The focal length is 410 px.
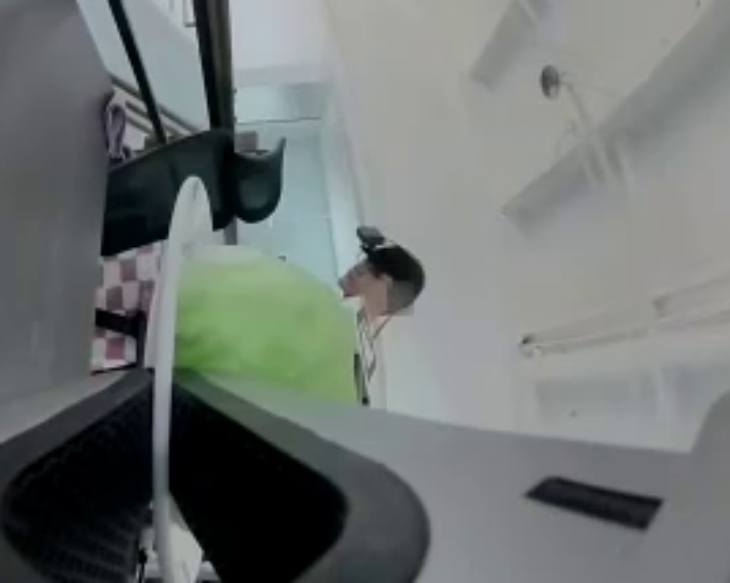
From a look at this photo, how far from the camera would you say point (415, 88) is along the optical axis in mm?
3960

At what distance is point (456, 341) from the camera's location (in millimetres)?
3838

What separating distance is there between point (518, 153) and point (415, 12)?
6.217ft

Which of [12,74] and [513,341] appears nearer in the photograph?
[12,74]

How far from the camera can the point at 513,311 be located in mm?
3841

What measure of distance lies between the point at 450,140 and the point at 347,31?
60.25 inches

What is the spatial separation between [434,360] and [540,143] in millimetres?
1908

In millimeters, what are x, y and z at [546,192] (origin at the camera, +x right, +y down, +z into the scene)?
(1447, -697, 3411)

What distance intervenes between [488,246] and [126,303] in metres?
3.388

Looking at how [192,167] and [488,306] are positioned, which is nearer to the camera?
[192,167]

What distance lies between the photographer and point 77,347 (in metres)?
0.517

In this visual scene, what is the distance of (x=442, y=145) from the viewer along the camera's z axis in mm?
3969

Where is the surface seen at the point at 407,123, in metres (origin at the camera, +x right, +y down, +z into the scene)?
(0.475, -1.535, 3.919)

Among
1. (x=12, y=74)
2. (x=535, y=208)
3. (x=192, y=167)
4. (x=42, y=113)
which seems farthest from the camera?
(x=535, y=208)

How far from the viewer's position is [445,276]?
3870mm

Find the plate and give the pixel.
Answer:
[175,344]

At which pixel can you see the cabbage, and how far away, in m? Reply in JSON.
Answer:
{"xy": [257, 320], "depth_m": 0.125}

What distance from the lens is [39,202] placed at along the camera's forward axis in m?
0.375

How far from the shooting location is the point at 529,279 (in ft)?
12.288
